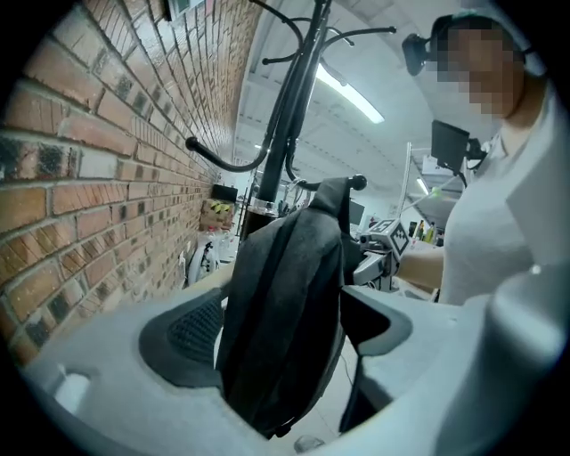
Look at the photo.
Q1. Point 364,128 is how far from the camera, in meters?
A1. 2.058 m

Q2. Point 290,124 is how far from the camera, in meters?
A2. 0.194 m

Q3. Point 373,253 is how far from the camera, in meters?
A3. 0.240 m

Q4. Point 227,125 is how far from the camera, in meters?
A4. 1.516 m

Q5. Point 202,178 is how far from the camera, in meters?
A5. 1.169 m

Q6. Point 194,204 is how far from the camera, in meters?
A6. 1.096 m

